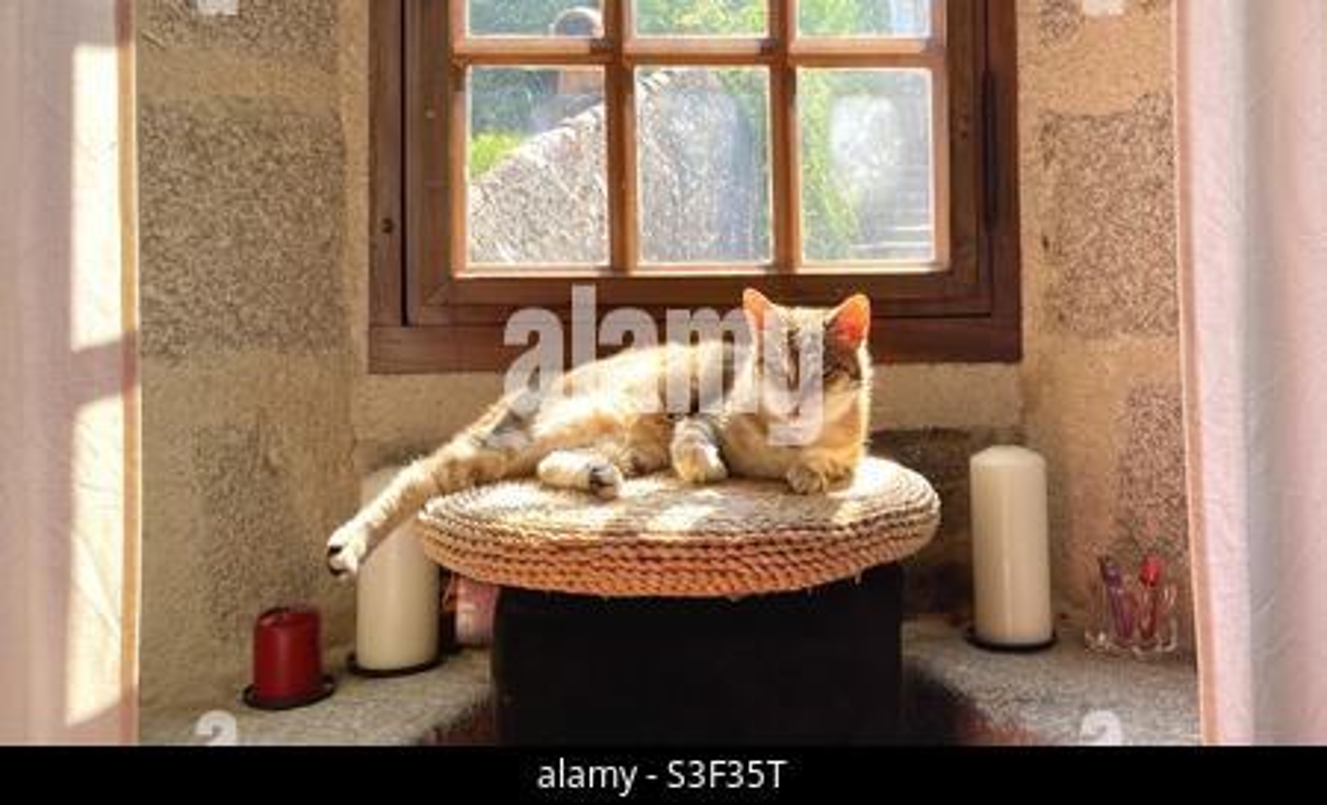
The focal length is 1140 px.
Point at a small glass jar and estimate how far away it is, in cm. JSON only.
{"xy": [1133, 620], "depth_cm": 106.0}
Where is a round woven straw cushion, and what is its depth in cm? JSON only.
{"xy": [679, 532], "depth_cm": 79.6}
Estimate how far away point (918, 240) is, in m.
1.23
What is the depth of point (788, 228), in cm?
121.1
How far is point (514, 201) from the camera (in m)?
1.22
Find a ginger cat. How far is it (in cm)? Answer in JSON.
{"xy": [653, 434], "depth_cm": 101.8}
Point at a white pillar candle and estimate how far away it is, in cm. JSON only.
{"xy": [396, 600], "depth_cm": 107.2}
